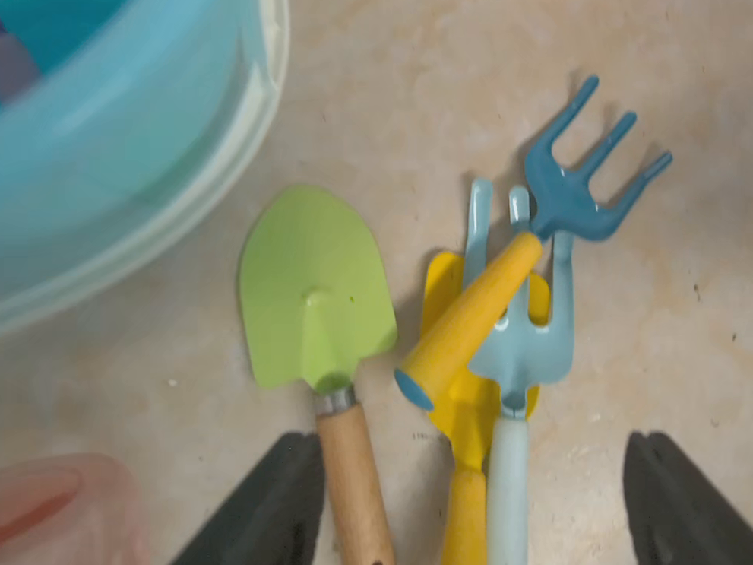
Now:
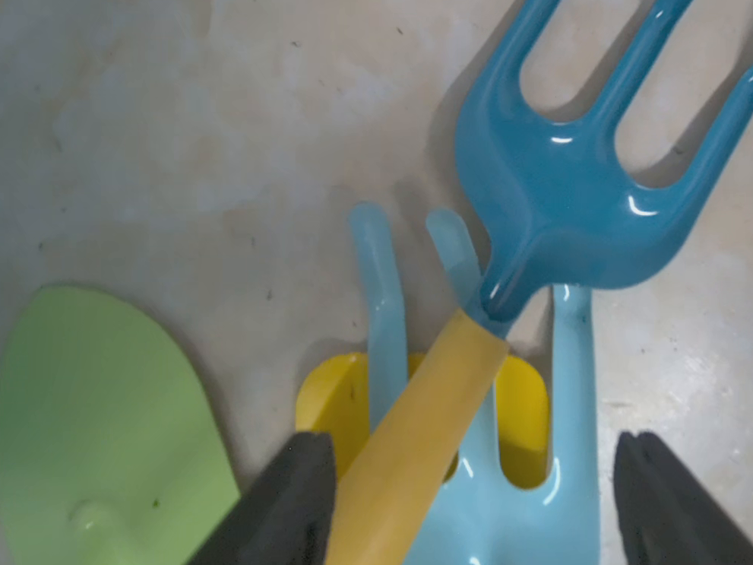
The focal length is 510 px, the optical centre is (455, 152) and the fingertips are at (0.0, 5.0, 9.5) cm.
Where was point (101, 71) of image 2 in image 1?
[355, 91]
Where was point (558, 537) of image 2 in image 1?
[551, 351]
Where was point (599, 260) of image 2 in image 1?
[580, 229]
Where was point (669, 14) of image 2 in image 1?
[613, 141]
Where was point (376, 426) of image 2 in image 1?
[467, 287]
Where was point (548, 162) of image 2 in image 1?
[560, 186]
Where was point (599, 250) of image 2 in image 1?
[580, 226]
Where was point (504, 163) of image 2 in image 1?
[543, 181]
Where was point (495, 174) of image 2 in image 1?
[539, 184]
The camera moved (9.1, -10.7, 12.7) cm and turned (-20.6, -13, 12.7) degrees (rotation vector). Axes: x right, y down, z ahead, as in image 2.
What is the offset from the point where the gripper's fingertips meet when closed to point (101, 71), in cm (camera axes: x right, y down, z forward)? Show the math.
In image 1: (355, 91)
Lens distortion: small
Corrected for the turn = (355, 91) rotated by (20.6, 13, -12.7) degrees = (434, -94)
Shift in x = 434 - 101 = 333 px
Pixels from centre = 434 - 455 = -21 px
Depth = (focal length × move right - pixels from centre × move ahead) / shift = (510 × 9.1 - (-21) × 12.7) / 333 = (4641 - (-266.7)) / 333 = 4907.7 / 333 = 14.7 cm
Right of the camera ≈ -10.3 cm
Down from the camera ≈ -2.2 cm
From the fingertips = (right, down, depth) - fingertips = (-10.3, -2.2, 14.7) - (0.0, 5.0, 9.5) = (-10.3, -7.2, 5.2) cm
Between the fingers? no
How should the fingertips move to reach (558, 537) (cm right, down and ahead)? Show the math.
In image 1: (551, 351)
Lens distortion: small
Corrected for the turn = (551, 351) rotated by (20.6, 13, -12.7) degrees = (691, 128)
Shift in y = 128 - 537 = -409 px
Pixels from centre = 128 - 152 = -24 px
Depth = (focal length × move down - pixels from centre × move ahead) / shift = (510 × (-10.7) - (-24) × 12.7) / (-409) = (-5457 - (-304.8)) / (-409) = -5152.2 / (-409) = 12.6 cm
Right of the camera ≈ 2.5 cm
Down from the camera ≈ 8.9 cm
From the fingertips = (right, down, depth) - fingertips = (2.5, 8.9, 12.6) - (0.0, 5.0, 9.5) = (2.5, 3.9, 3.1) cm
Between the fingers? no
